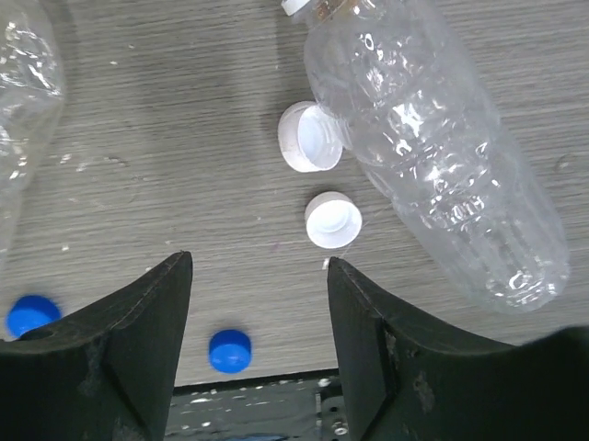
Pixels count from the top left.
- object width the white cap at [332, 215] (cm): 3.2
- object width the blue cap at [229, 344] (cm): 2.8
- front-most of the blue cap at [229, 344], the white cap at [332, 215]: white cap
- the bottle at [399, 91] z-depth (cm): 16.0
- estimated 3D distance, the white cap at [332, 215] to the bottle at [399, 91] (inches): 3.2
